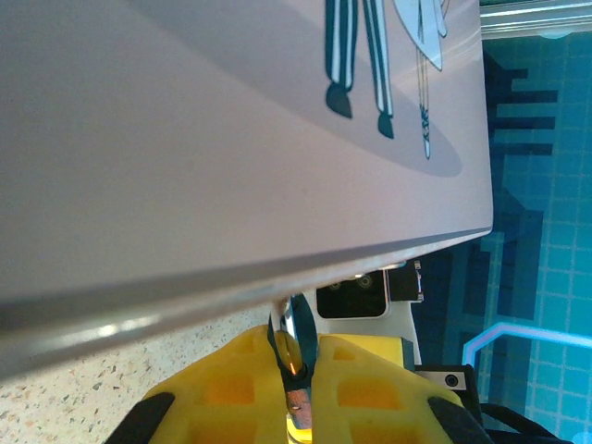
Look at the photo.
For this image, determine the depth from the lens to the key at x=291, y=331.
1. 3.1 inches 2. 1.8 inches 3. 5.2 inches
1.
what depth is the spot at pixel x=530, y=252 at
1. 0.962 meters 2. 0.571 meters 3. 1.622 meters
2.
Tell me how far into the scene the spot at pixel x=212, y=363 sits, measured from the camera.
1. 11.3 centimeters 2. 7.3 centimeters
2.
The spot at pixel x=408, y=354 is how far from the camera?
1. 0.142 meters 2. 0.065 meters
1.
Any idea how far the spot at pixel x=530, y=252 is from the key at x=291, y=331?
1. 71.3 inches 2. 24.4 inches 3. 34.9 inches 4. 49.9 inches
2.
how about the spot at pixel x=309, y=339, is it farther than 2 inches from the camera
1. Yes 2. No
1.
